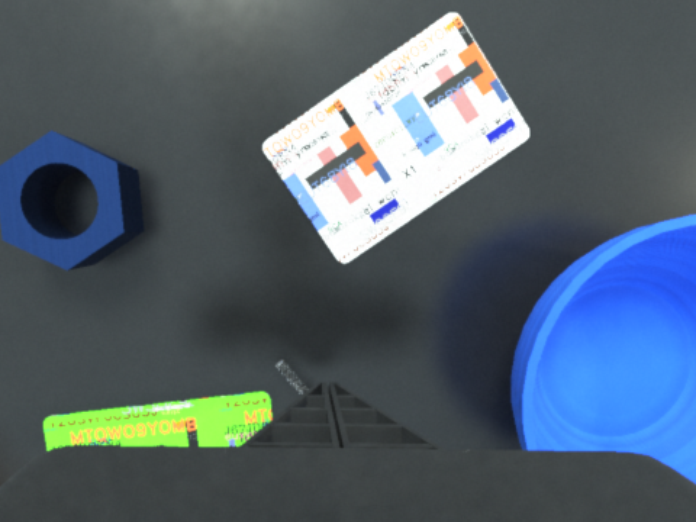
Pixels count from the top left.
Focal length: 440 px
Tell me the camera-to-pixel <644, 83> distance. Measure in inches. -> 6.9 inches
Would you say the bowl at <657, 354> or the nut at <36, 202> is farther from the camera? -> the bowl
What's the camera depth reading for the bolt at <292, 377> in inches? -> 6.3 inches
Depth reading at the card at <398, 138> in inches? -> 6.4 inches
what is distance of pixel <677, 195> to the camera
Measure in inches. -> 7.1 inches
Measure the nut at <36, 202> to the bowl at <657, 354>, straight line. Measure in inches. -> 9.2 inches
